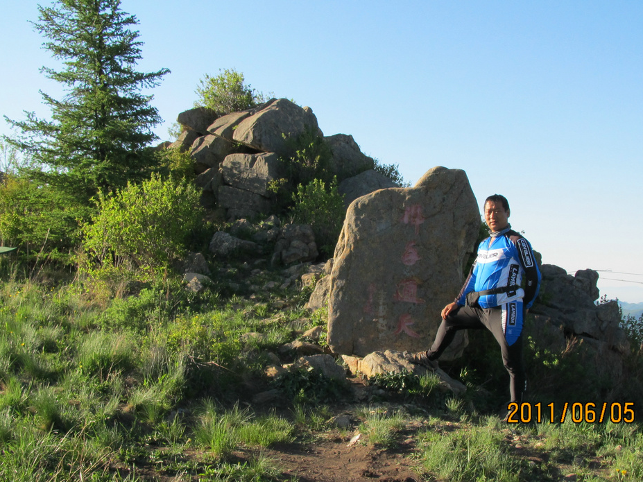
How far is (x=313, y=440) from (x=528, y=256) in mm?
2510

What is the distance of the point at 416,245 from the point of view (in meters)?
6.73

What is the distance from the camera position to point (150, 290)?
882 centimetres

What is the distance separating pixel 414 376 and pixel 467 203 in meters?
2.46

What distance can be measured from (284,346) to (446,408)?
244 cm

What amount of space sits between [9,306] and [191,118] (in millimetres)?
11838

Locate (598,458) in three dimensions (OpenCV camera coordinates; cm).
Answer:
(233, 183, 428)

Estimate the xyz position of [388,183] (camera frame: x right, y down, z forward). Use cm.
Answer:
(204, -173, 1560)

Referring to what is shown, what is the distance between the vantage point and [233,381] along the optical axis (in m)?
5.60

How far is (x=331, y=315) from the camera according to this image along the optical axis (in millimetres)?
6800

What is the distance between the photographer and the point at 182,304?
8773mm

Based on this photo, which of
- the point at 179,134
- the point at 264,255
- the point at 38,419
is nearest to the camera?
the point at 38,419

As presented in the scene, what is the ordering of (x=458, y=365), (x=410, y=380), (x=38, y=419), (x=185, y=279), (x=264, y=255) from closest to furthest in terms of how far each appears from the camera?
(x=38, y=419), (x=410, y=380), (x=458, y=365), (x=185, y=279), (x=264, y=255)

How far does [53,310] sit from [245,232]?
17.4 ft

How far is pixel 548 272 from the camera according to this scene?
943 cm

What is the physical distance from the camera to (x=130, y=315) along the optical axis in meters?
7.78

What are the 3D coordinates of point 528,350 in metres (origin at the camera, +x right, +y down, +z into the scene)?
(2.54, 1.34, 6.29)

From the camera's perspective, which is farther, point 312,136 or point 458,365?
point 312,136

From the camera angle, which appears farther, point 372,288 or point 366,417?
point 372,288

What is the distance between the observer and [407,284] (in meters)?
6.71

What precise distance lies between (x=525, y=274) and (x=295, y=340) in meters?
3.48

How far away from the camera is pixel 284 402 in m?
5.36

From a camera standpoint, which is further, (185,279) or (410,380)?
(185,279)
